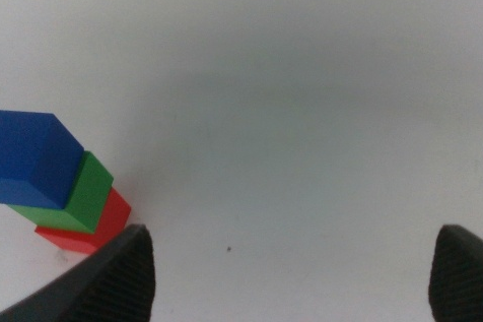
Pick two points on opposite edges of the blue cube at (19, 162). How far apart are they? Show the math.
Real size ≈ 7.1 cm
Opposite edges: (6, 203), (36, 112)
Size in pixels = √((36 - 6)² + (203 - 112)²) = 96 px
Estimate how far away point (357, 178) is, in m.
0.446
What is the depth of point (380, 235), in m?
0.415
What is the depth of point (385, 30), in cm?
54.2
